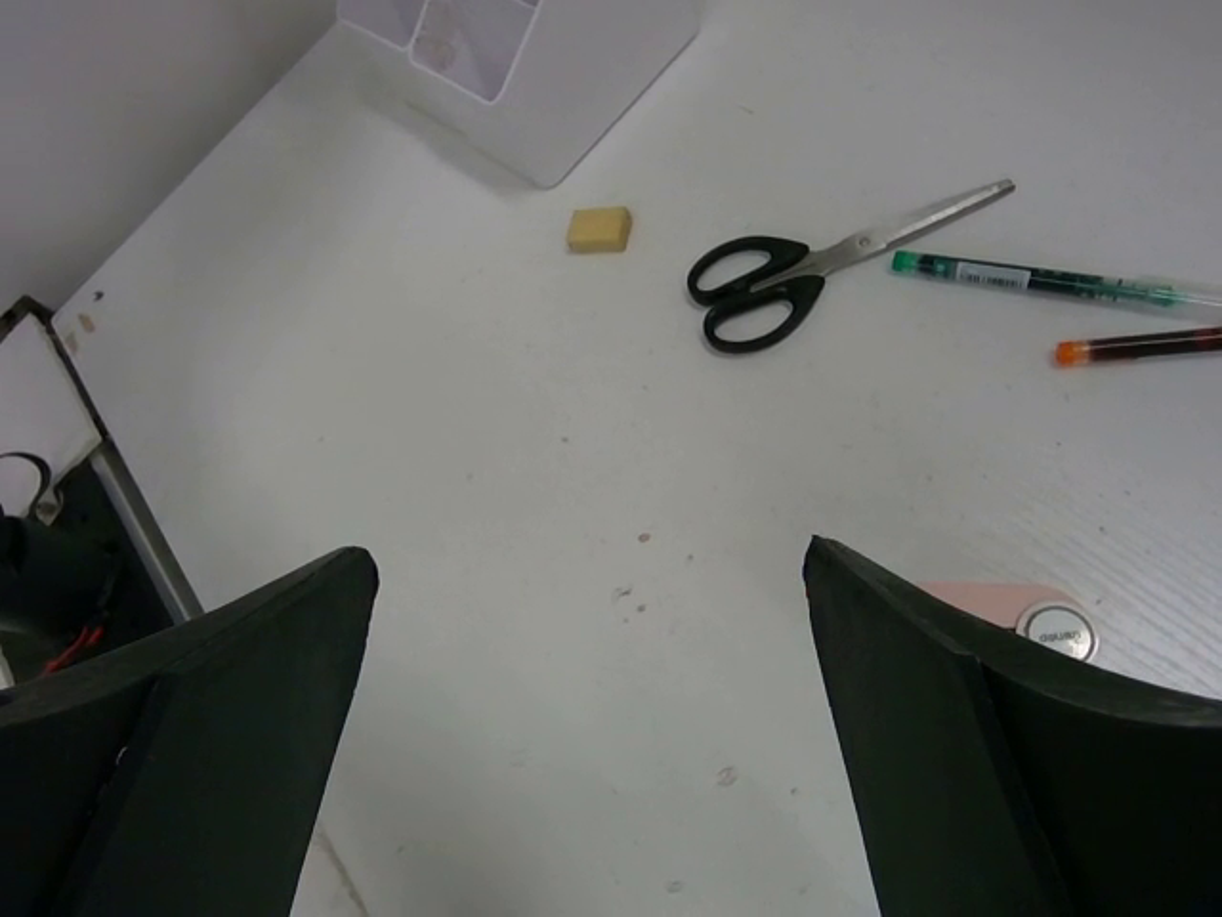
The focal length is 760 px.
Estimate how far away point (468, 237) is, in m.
0.468
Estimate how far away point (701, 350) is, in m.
0.376
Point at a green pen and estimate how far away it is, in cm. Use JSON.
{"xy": [1177, 300], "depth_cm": 30.2}
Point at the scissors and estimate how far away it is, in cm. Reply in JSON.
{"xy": [795, 272], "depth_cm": 36.9}
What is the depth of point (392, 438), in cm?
43.0
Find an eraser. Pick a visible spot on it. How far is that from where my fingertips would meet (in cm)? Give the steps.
Where the fingertips would meet: at (588, 561), depth: about 14.9 cm
Eraser: at (596, 230), depth: about 41.8 cm
Forward = object depth - fingertip depth = 41.8 - 14.9 = 26.9 cm
Right of the fingertips: about -0.5 cm
Down from the fingertips: about -14.9 cm
Straight-line distance = sqrt(forward^2 + right^2 + down^2) = sqrt(26.9^2 + (-0.5)^2 + (-14.9)^2) = 30.8 cm
